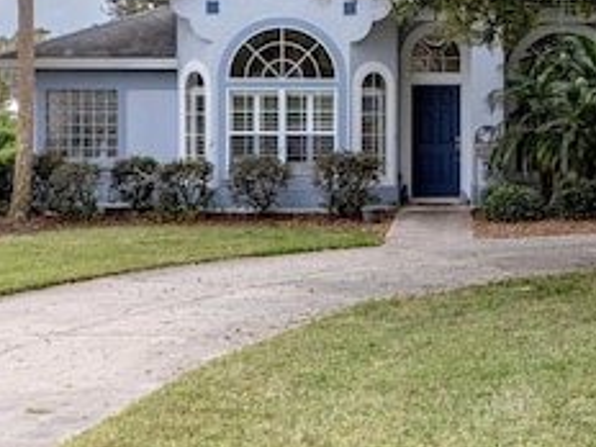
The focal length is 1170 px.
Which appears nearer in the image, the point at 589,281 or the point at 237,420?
the point at 237,420

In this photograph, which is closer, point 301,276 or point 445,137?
point 301,276

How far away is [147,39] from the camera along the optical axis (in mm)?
21269

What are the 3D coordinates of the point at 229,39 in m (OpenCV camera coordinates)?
(-1.13, -3.07, 19.74)

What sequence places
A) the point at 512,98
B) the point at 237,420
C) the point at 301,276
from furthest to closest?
the point at 512,98 → the point at 301,276 → the point at 237,420

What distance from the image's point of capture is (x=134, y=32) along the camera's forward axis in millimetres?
21691

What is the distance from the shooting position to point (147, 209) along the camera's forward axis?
20.1 metres

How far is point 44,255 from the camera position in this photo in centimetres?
1482

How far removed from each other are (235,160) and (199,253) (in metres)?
5.24

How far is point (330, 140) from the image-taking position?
19808 mm

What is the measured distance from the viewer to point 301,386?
24.1ft

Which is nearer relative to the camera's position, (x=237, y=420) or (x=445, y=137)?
(x=237, y=420)

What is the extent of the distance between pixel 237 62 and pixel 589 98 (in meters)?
6.00

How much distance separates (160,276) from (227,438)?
276 inches

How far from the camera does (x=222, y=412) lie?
6.79 metres

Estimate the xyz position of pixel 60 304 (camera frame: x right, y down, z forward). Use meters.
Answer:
(-2.13, 0.71, 11.34)

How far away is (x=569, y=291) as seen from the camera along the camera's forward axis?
10862 mm

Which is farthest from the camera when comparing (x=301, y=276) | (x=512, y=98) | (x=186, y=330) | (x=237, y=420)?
(x=512, y=98)

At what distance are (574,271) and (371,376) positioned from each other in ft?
18.4

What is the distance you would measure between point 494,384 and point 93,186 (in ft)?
45.3

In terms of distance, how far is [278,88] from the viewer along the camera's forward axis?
19.8 m

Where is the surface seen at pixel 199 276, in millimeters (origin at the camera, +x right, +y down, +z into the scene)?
(-1033, 548, 13066)

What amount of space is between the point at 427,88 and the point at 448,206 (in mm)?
2145
